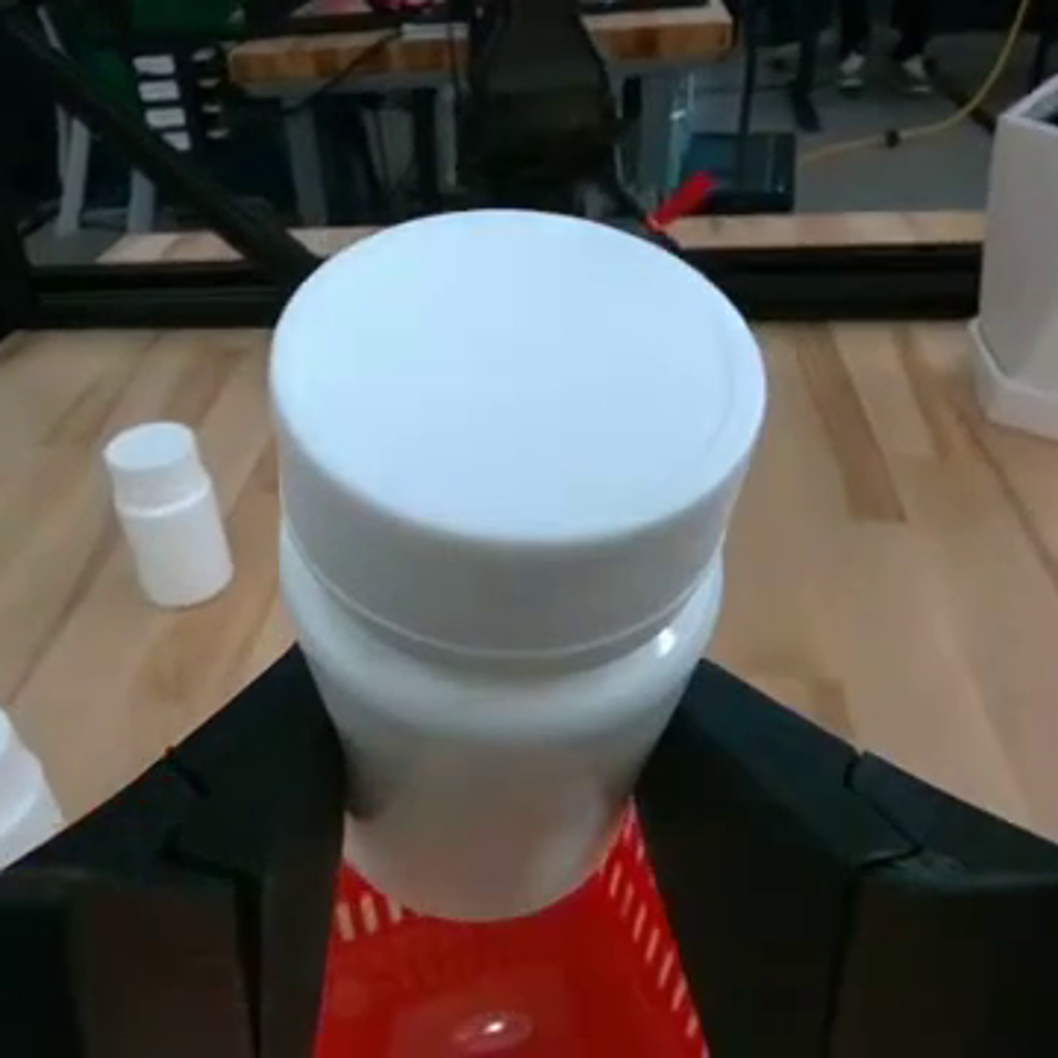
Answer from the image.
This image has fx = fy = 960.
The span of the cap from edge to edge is 3.1 cm.
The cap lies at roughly 6.4 cm from the camera.
